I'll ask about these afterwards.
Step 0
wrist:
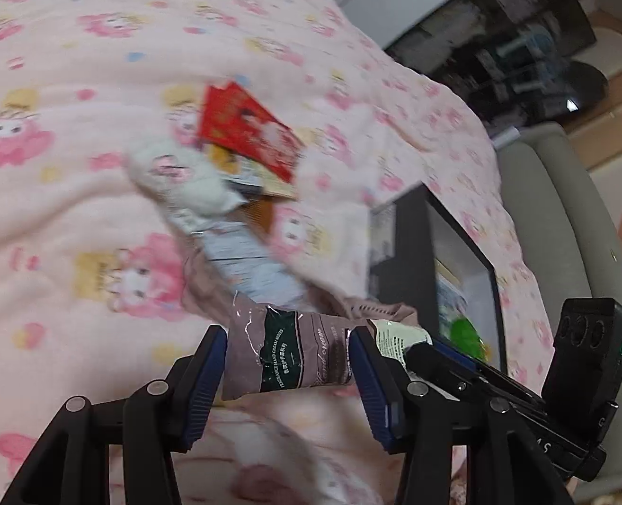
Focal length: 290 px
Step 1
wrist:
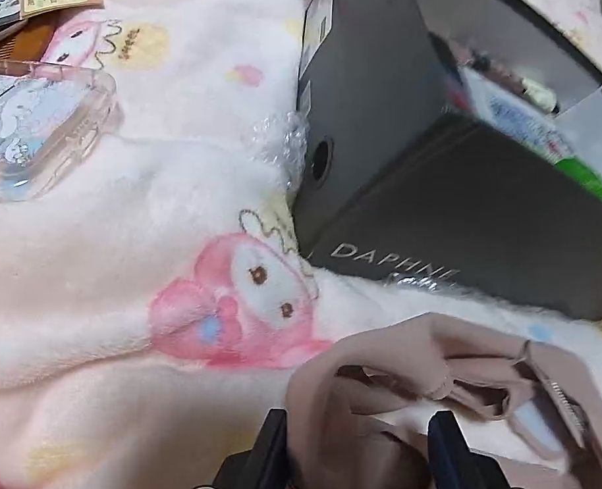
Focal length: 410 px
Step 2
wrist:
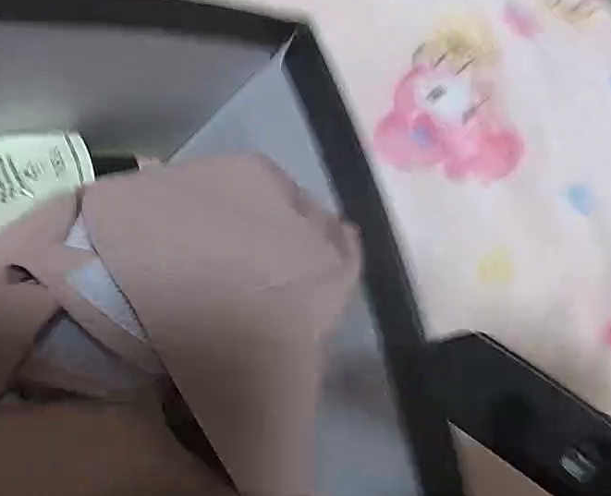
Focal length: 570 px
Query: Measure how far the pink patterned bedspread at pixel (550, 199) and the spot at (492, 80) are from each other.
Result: 6.9 cm
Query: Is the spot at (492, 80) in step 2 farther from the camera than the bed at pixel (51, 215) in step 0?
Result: Yes
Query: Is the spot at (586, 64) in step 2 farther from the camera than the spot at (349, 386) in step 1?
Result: Yes
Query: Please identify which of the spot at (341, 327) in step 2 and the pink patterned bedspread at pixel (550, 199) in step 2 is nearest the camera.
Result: The spot at (341, 327) in step 2
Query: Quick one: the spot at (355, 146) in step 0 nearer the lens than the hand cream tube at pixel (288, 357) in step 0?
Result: No
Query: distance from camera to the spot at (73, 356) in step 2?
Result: 13.0 cm
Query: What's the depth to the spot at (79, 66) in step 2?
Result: 14.6 cm
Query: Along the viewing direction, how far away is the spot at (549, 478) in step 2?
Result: 9.7 cm
